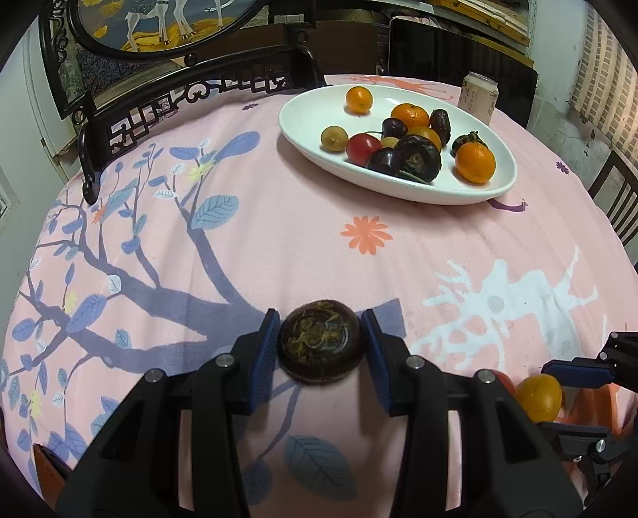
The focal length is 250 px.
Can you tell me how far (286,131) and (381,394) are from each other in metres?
0.195

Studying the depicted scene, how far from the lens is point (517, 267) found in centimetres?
14.5

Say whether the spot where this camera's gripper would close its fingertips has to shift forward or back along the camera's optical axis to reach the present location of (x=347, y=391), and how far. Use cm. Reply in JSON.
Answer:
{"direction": "back", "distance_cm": 2.6}

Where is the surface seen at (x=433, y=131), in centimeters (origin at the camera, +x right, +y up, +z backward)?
(10.5, 11.2, -18.8)

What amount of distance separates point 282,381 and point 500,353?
0.129 metres

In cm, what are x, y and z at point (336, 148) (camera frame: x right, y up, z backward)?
(1.6, 9.3, -20.6)

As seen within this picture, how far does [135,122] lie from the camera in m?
0.240

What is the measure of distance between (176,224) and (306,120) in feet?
0.572

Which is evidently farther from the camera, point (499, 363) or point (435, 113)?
point (435, 113)

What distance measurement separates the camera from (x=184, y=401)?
0.063m

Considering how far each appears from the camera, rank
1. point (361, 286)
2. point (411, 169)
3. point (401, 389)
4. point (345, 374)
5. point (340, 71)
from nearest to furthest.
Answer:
point (401, 389)
point (345, 374)
point (361, 286)
point (411, 169)
point (340, 71)

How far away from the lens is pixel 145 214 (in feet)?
0.583

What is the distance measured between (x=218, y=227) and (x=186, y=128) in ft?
0.772

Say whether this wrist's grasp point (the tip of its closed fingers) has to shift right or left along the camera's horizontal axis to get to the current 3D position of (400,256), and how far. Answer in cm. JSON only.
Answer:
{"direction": "right", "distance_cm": 5.2}

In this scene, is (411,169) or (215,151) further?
(215,151)

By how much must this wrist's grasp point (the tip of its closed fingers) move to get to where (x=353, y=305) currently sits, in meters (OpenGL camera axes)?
(0.019, 0.006, -0.002)

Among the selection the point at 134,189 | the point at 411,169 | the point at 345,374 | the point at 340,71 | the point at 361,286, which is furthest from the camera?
the point at 340,71

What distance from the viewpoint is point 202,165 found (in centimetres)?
21.6

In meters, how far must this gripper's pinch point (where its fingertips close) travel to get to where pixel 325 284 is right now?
0.020

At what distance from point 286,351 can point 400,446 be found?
75mm

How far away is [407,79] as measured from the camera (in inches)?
17.67

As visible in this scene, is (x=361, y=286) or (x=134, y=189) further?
(x=134, y=189)

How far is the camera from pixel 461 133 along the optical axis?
0.832ft

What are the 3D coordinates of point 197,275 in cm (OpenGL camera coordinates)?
(-7.7, -1.4, -14.1)

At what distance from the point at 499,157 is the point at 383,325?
0.769 ft

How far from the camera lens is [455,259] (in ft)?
0.494

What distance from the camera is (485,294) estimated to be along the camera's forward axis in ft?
0.441
